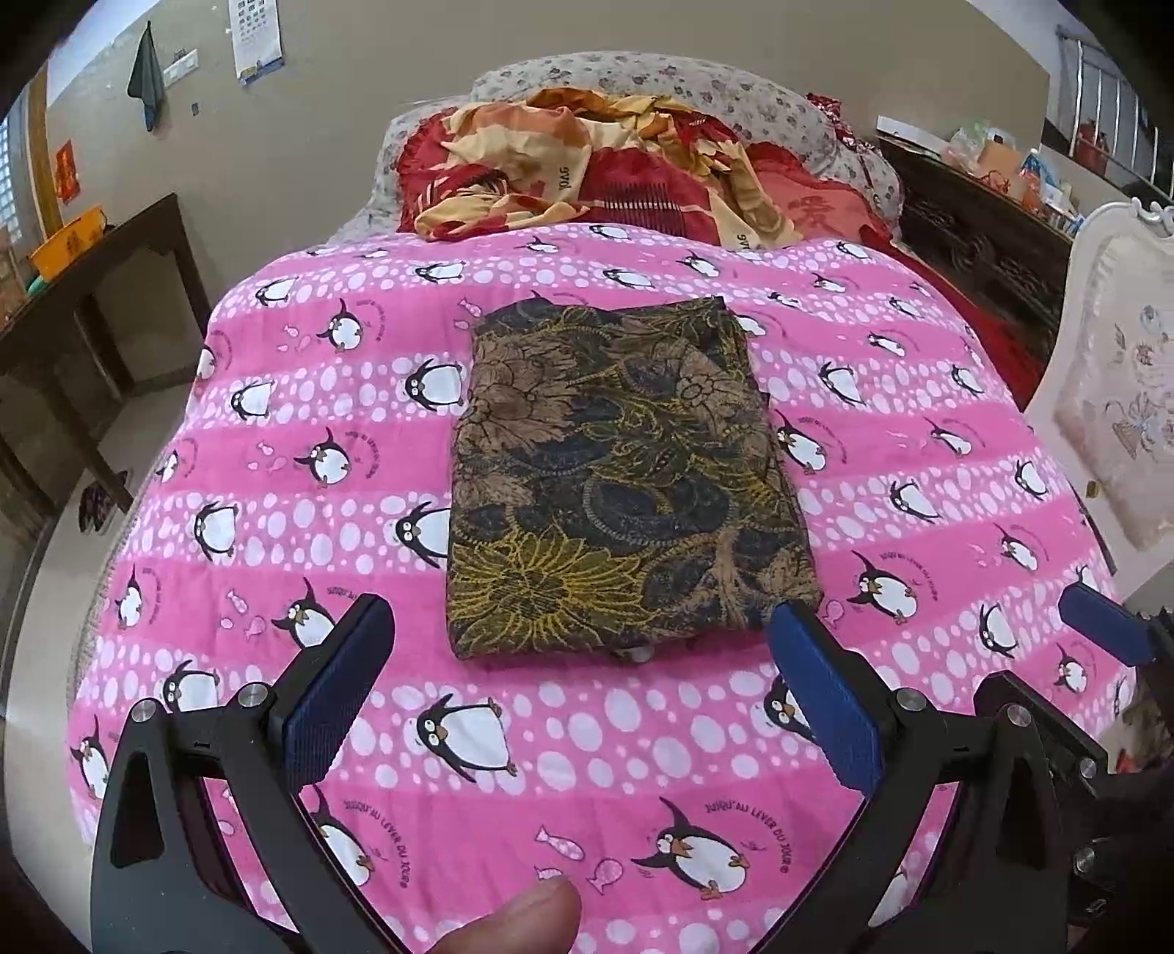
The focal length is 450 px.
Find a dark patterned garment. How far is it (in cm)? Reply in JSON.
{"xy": [625, 508], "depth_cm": 26.0}
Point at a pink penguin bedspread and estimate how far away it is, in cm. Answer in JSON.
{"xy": [299, 492], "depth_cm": 29.9}
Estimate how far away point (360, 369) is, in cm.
36.1
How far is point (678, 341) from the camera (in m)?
0.34
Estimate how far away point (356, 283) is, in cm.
37.7
